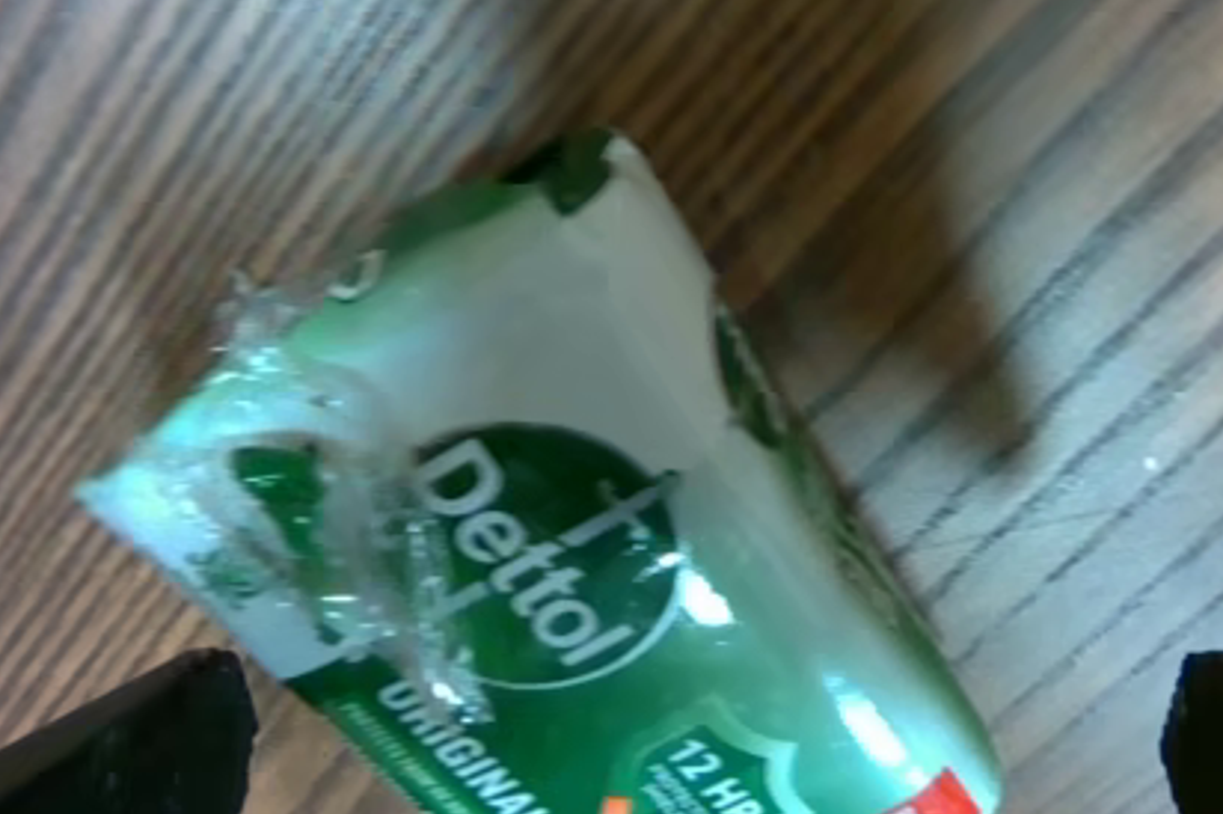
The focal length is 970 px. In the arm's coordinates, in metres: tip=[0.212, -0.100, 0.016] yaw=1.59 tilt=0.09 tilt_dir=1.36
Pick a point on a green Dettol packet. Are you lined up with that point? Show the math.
Green Dettol packet: pixel (482, 494)
Spot straight below the gripper: (692, 706)
Offset right in the image: about -0.018 m
Offset up in the image: about 0.027 m
Image right, in the arm's axes = (cos(yaw), sin(yaw)) = (cos(1.59), sin(1.59)) = (-0.019, 1.000)
Image up, in the arm's axes = (-sin(yaw), cos(yaw)) = (-1.000, -0.019)
Move = offset right * image right + offset up * image up = -0.018 * (-0.019, 1.000) + 0.027 * (-1.000, -0.019) = (-0.027, -0.019) m
New position = tip + move = (0.212, -0.100) + (-0.027, -0.019) = (0.185, -0.119) m
Distance to move = sqrt((-0.027)^2 + (-0.019)^2) = 0.033 m
Lined up (within 0.02 m)? 0.033 >= 0.02, so no
